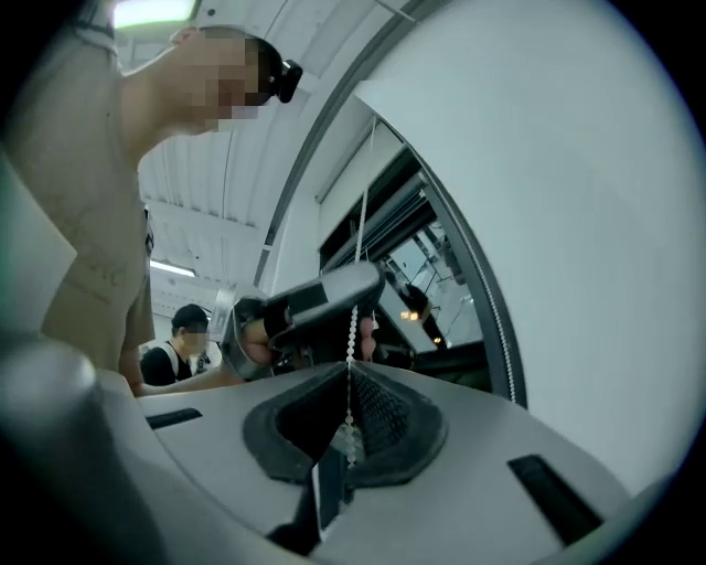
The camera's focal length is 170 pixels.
What's the camera depth reading for pixel (x=378, y=168) (meters)? Just the number.
0.67

distance camera pixel (x=216, y=182)
Answer in meters. Just the number.
1.30

Which of pixel (x=355, y=190) or pixel (x=310, y=192) is the shorter distance from the camera?
pixel (x=355, y=190)

depth from camera for pixel (x=232, y=238)
Answer in meters. Just the number.
1.92

How far away does pixel (x=222, y=277) sit from the point where this was shot (meters)? Just the number.
2.89

Based on this photo, what's the distance between pixel (x=355, y=190) and pixel (x=232, y=238) (meters)? Just the number.
1.94

what is distance of pixel (x=462, y=260) to the camera
Answer in meters. Just the number.
0.35

